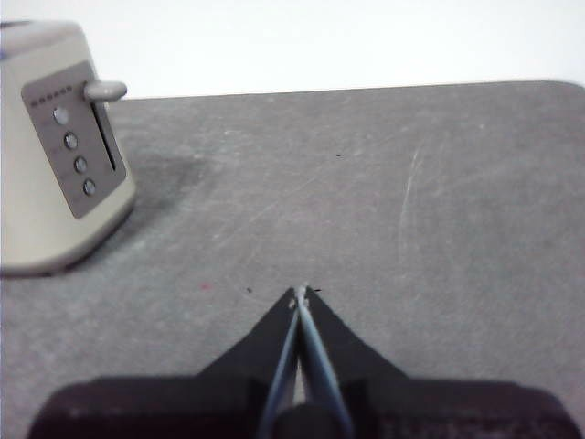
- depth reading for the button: 328 millimetres
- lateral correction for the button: left
